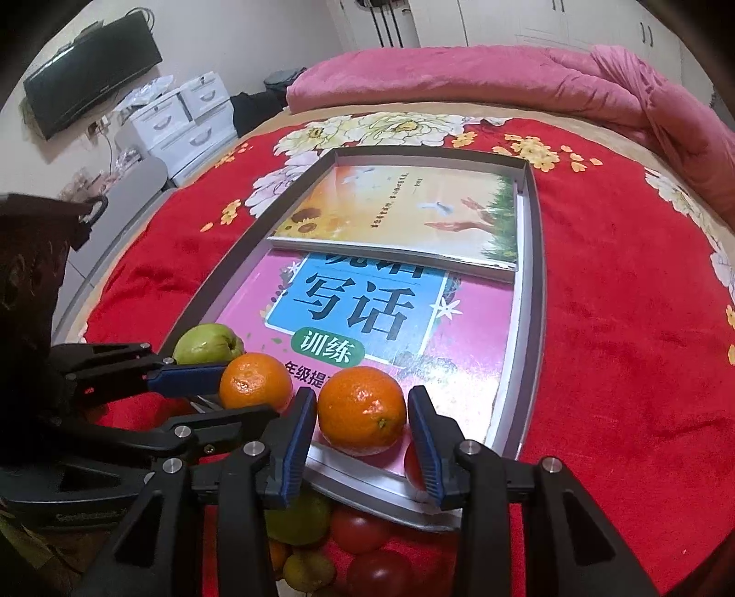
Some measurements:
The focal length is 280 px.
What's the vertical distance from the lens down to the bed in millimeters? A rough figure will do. 148 millimeters
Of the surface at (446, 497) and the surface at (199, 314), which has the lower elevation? the surface at (199, 314)
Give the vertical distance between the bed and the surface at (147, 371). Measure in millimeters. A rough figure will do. 62 millimeters
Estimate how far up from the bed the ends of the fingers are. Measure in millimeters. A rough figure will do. 22 millimeters
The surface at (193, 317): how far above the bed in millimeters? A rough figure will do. 22 millimeters
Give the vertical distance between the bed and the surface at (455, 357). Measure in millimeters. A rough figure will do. 0 millimeters
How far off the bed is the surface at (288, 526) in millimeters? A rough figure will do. 28 millimeters
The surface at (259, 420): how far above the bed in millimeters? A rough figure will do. 40 millimeters
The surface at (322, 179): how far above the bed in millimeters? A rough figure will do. 0 millimeters
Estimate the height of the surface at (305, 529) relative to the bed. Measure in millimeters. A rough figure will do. 23 millimeters
